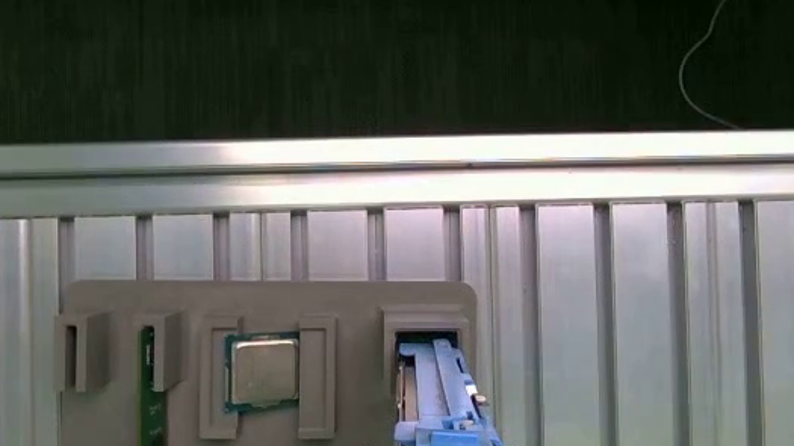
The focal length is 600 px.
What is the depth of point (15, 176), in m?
0.303
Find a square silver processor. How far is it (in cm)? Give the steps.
Position in the image: (265, 362)
Endpoints: (230, 372), (297, 372)
Size in pixels = 297 - 230 = 67 px
Real size ~ 3.2 cm
Depth = focal length * real size / size in pixels = 600 * 3.2 / 67 = 28.7 cm
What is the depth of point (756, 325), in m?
0.319
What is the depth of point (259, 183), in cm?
31.0
